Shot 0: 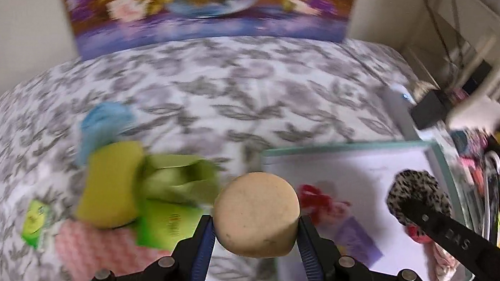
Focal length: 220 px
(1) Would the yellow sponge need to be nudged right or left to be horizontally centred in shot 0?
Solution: right
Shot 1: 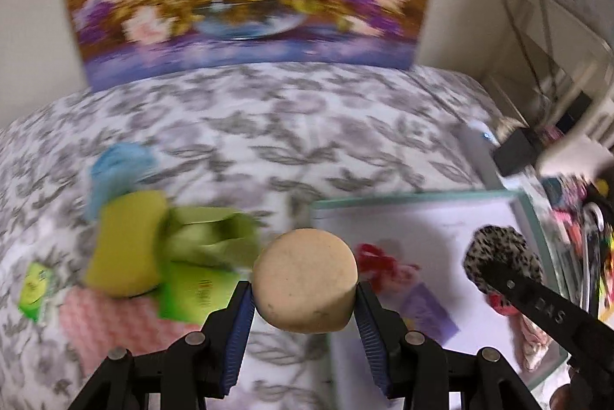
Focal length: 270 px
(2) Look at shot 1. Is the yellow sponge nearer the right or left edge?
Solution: left
